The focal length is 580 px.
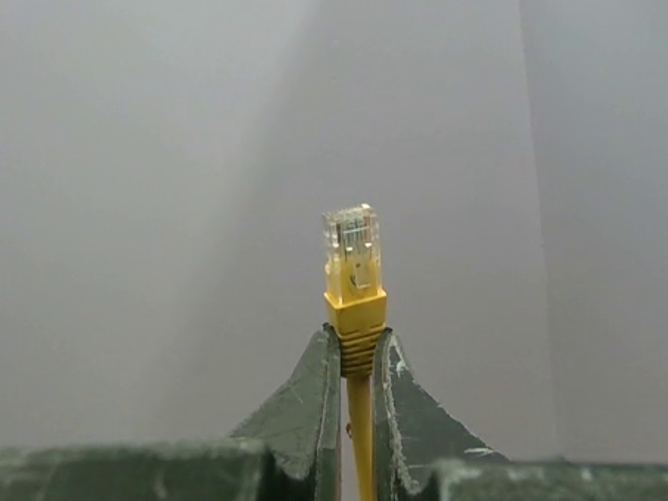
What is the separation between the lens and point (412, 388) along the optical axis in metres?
0.101

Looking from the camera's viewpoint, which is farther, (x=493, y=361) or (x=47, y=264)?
(x=493, y=361)

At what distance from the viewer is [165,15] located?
2.349 feet

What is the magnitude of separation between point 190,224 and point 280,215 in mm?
119

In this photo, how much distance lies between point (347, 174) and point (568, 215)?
323mm

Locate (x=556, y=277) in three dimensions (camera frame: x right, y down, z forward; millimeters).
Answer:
(347, 43, 885)

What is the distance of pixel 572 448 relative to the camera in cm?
96.1

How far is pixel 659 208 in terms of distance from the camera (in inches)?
25.09

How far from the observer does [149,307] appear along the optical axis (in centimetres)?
79.5

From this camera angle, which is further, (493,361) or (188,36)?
(493,361)

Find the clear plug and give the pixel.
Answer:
(353,248)

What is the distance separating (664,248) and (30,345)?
800mm

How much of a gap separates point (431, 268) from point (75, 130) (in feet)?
1.690

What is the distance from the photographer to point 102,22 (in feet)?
2.313

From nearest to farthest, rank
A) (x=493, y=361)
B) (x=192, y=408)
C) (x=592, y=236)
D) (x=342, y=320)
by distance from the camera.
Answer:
1. (x=342, y=320)
2. (x=592, y=236)
3. (x=192, y=408)
4. (x=493, y=361)

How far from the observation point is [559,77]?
761mm

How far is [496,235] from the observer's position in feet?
2.894

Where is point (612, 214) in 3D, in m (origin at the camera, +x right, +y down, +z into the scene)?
(0.356, -0.046, 0.722)
